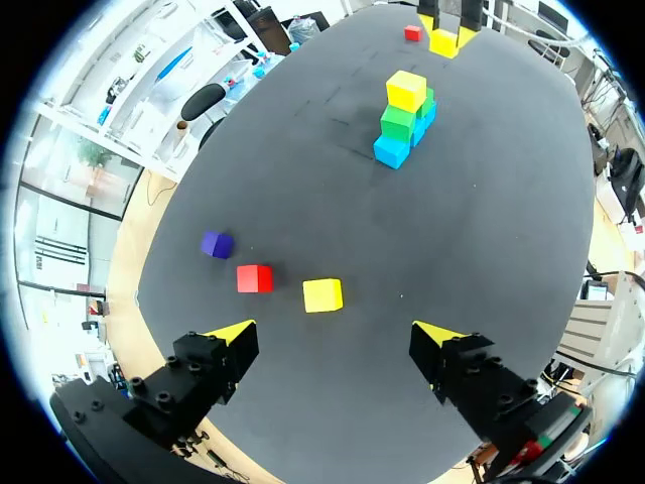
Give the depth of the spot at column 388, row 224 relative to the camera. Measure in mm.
218 mm
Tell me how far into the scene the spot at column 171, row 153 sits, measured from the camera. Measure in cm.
103.3 cm
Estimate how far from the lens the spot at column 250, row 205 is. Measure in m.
0.273 m
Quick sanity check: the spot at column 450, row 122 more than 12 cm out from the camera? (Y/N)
Y
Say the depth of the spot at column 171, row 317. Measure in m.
0.287 m
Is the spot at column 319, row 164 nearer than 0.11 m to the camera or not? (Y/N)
N
